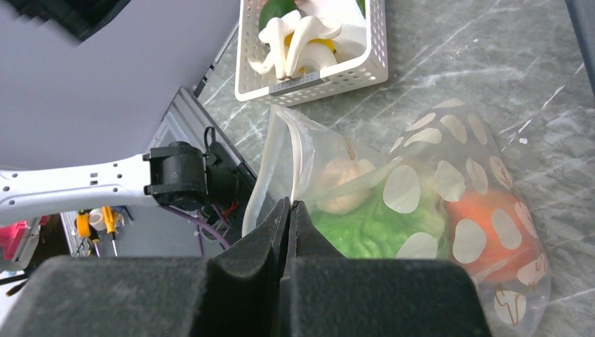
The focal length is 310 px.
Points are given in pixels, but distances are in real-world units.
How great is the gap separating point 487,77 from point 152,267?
0.386 m

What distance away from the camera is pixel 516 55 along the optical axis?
1.046 ft

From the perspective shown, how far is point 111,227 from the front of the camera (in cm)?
72.6

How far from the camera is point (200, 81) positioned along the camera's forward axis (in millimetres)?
680

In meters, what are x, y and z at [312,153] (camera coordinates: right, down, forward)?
(0.005, -0.007, 0.165)

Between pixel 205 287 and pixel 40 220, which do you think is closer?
pixel 205 287

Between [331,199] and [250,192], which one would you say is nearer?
[331,199]

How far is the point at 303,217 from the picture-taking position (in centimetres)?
11.5

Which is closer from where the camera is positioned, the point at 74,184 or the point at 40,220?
the point at 74,184

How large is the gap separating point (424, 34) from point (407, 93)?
0.079m

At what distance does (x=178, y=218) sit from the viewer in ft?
1.985

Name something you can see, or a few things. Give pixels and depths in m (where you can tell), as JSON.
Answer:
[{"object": "pale mushroom", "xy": [342, 186], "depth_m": 0.184}, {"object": "whitish zipper", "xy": [298, 159]}]

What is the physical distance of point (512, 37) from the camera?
1.063ft

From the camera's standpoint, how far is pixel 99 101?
601 millimetres

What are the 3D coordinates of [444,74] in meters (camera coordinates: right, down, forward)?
(0.168, -0.109, 0.359)

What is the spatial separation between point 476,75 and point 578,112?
10.0 centimetres

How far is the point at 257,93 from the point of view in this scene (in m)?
0.418

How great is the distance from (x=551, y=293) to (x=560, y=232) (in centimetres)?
5.6
